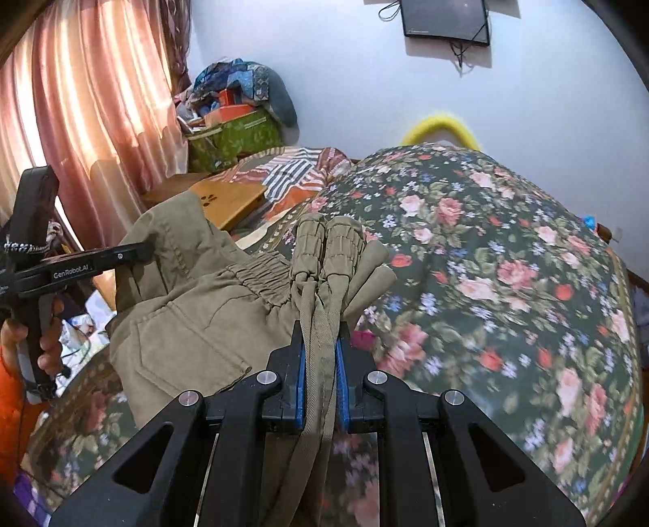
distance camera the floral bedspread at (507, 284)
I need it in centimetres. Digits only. 25.5
